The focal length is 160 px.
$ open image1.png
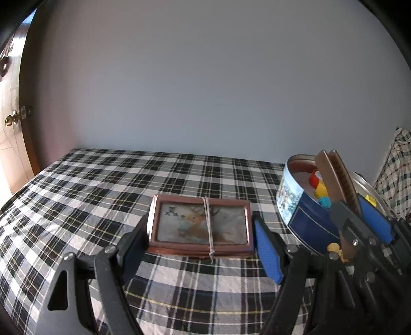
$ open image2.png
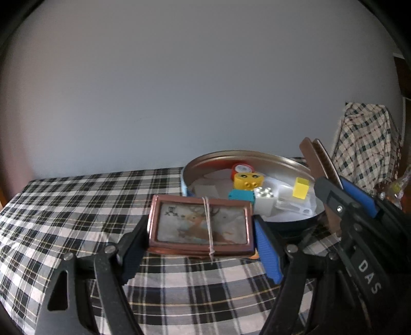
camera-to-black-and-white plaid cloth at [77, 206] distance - 25.8 cm
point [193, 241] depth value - 9.1 cm
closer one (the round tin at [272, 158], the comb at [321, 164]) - the comb
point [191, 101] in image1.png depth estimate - 35.9 cm
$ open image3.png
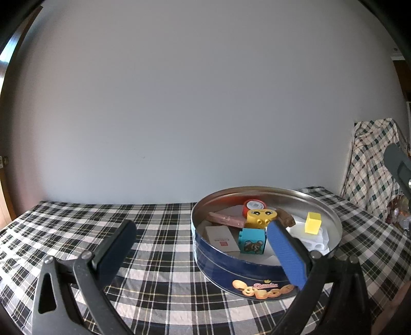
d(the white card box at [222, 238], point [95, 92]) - 50.3 cm
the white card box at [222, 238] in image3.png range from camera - 23.0 cm
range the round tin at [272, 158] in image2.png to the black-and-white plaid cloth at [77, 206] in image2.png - 45.9 cm
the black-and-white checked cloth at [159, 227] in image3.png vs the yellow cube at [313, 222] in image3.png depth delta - 12.1 cm
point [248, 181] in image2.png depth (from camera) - 29.5 cm
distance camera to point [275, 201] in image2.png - 25.7 cm
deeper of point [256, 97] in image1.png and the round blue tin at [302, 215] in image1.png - point [256, 97] in image1.png
